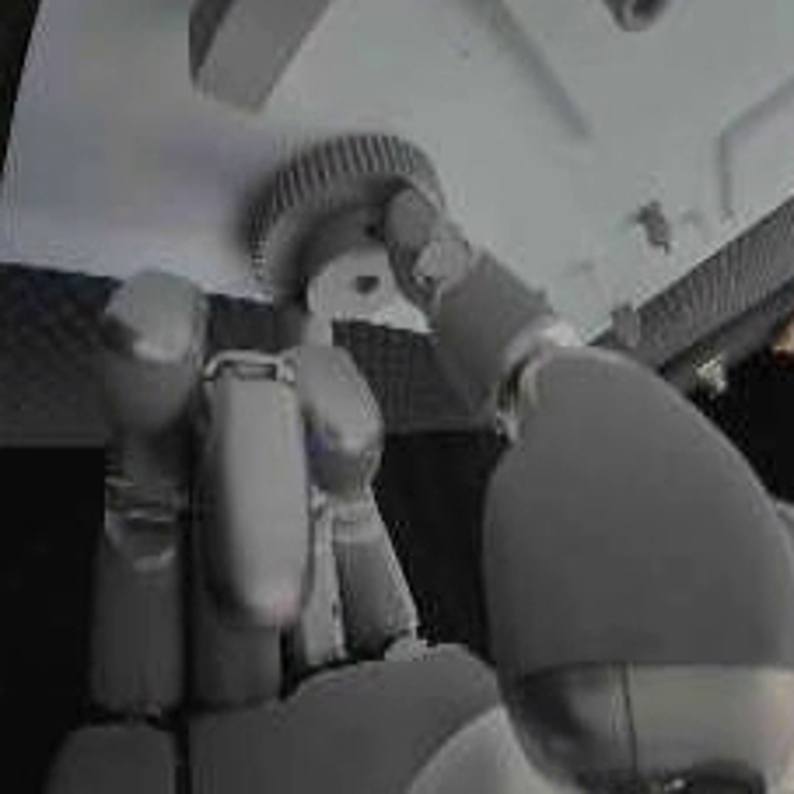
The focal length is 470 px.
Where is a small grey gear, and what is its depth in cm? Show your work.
Position in the image: (334, 180)
Endpoints: (252, 256), (412, 148)
Size in pixels = sqrt((412 - 252)^2 + (256 - 148)^2) = 193 px
Physical size: about 4.8 cm
Distance = focal length * physical size / size in pixels = 470 * 4.8 / 193 = 11.7 cm
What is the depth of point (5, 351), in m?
0.12
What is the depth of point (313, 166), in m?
0.11
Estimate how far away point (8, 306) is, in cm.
10.9
